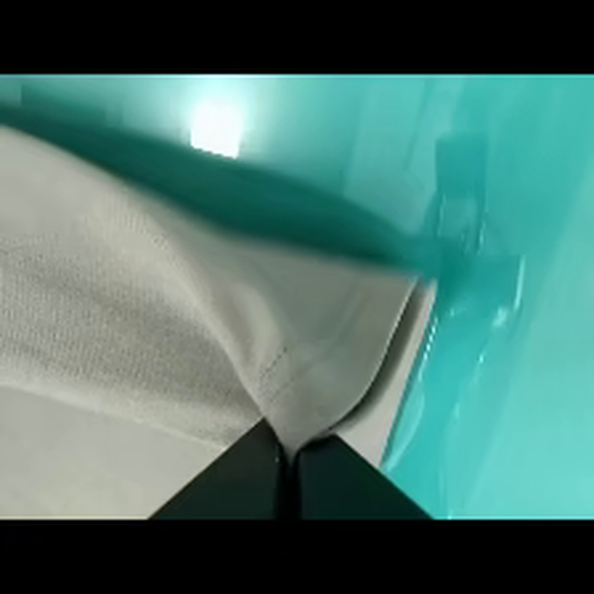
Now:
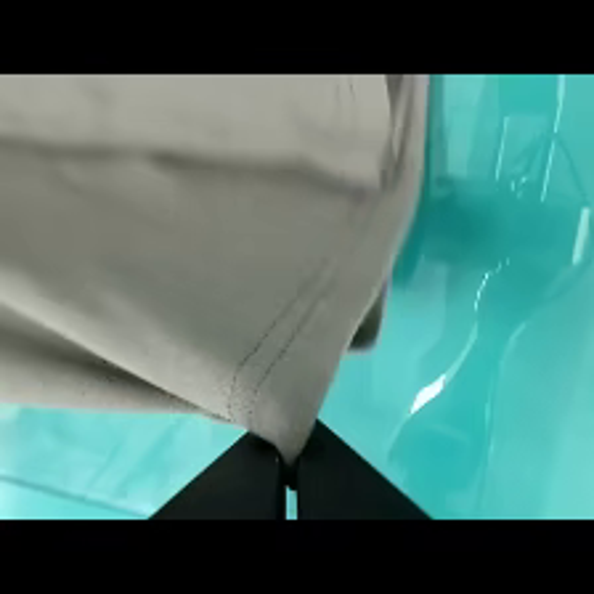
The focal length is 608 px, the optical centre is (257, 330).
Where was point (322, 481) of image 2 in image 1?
on the gripper
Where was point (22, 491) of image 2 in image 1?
out of view
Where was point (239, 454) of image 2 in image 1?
on the gripper
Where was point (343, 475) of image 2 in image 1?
on the gripper
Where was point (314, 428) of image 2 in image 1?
on the gripper
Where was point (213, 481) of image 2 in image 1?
on the gripper
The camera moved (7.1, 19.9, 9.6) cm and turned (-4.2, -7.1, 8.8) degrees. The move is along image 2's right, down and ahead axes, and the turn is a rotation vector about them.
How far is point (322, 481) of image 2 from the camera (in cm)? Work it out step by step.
Match in image 1: it moves with the camera, so can't triangulate
Estimated depth ≈ 12.3 cm
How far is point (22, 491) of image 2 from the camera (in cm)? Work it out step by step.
Match in image 1: out of view, so can't triangulate
Estimated depth ≈ 40.3 cm
